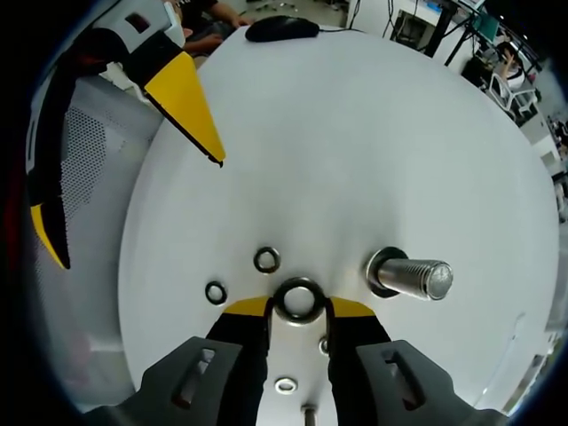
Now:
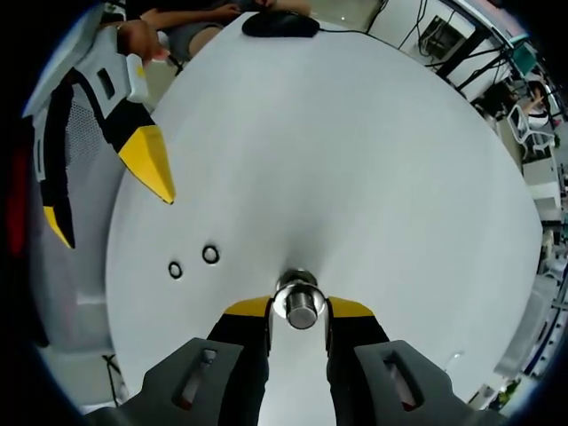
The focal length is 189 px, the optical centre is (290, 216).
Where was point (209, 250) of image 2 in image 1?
[265, 255]
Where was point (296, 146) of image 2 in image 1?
[341, 123]
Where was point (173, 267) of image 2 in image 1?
[213, 289]
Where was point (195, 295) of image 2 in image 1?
hidden
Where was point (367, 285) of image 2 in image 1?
[447, 255]
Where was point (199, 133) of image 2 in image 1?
[226, 125]
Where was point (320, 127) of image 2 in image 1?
[357, 105]
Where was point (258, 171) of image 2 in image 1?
[309, 151]
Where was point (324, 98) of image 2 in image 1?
[349, 81]
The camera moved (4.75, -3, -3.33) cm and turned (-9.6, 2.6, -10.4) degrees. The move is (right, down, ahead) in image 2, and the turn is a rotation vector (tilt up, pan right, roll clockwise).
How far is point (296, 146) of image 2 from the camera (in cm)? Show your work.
In image 1: (341, 123)
Lens distortion: too large to triangulate
Depth by eye: about 16.5 cm
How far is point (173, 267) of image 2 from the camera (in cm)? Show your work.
In image 1: (213, 289)
Lens distortion: too large to triangulate
Depth by eye: about 16.0 cm
